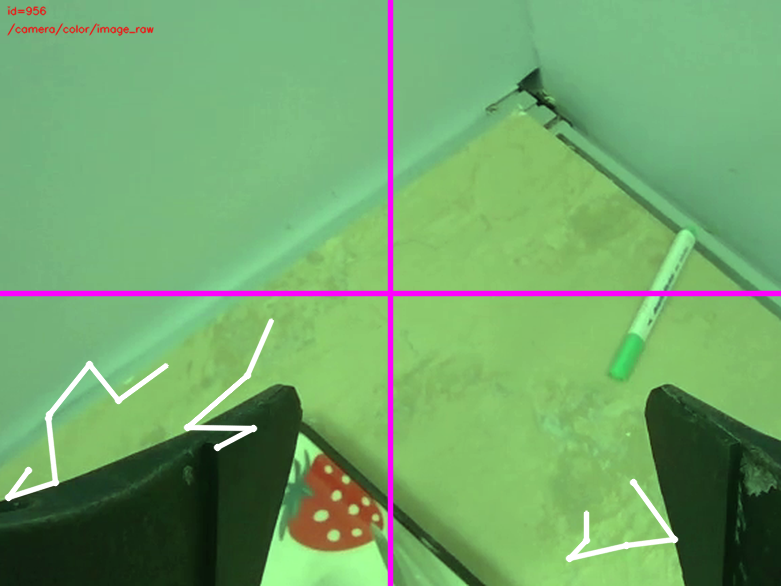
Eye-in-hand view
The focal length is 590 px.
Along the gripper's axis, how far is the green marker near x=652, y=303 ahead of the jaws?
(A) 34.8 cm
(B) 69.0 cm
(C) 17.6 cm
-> (C)
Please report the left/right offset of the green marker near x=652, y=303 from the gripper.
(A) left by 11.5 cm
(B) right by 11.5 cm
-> (B)
